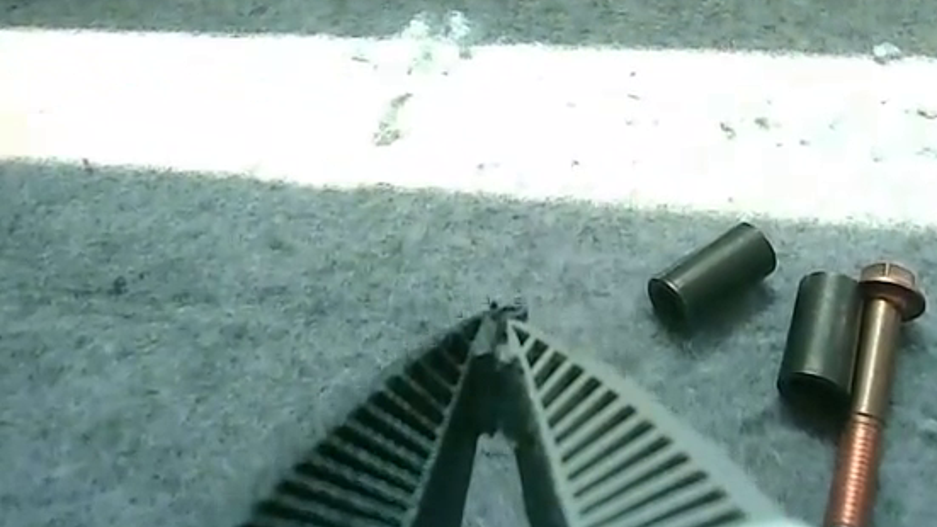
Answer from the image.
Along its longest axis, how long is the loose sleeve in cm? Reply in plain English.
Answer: Taking its longest dimension, the loose sleeve measures about 3.7cm.
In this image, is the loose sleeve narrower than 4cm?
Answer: yes
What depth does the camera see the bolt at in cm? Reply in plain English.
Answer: Relative to the camera, the bolt sits at a depth of 19.7cm.
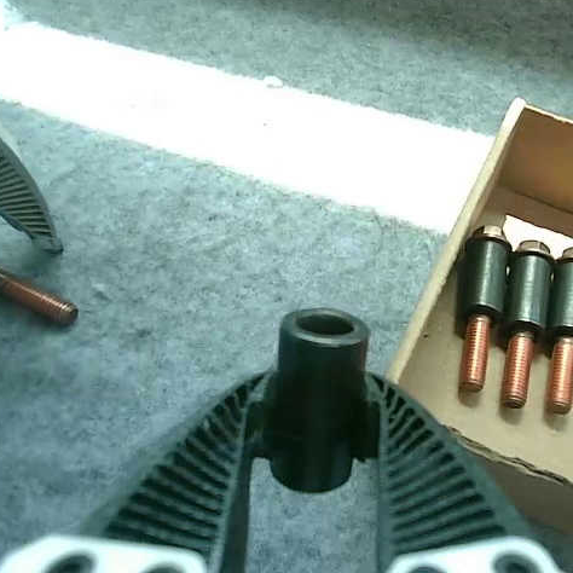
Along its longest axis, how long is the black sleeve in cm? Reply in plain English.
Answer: Taking its longest dimension, the black sleeve measures about 3.9cm.
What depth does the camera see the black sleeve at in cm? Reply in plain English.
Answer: Relative to the camera, the black sleeve sits at a depth of 10.9cm.
